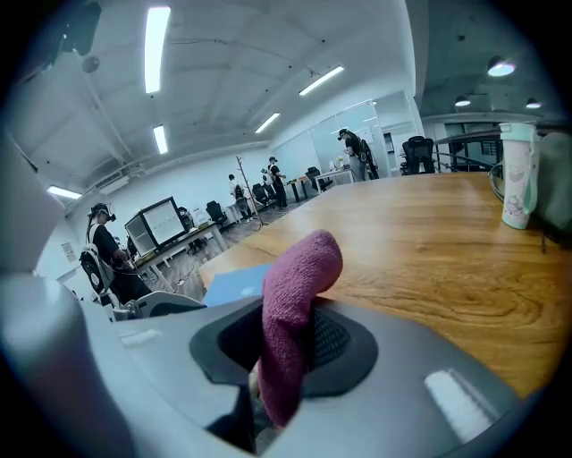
pixel 294,157 depth from viewpoint (feet): 16.0
pixel 298,212 depth (from camera) (feet): 2.0
range to pixel 296,112 (feet): 12.4
pixel 295,132 distance from lens (feet): 14.1
pixel 259,107 vs pixel 188,268 nearer: pixel 188,268
pixel 295,132 distance from pixel 296,112 (feet): 2.4
